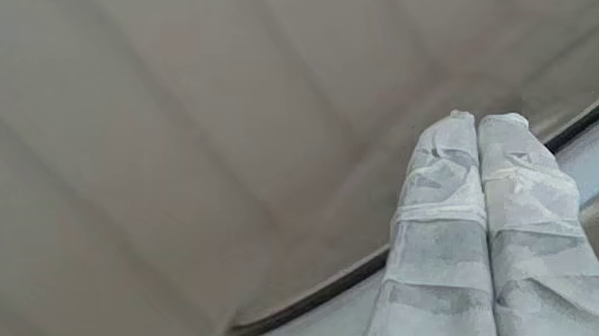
Has pixel (126,22) got more than 56 cm of space between it and the camera?
Answer:
No.
how far away is pixel (219,11) from pixel (195,47)
Tell me briefly.
Answer:
Approximately 2.5 cm.
How distant is pixel (180,39) from pixel (126,22)? Tell me briefly.
Answer:
Around 3.0 cm, point to point.
Find out if pixel (271,165) is farther than 20 cm from the camera
Answer:
Yes.
How far back from the lens is pixel (195,47)? Tell me briefly.
Answer:
42.9 cm or so.
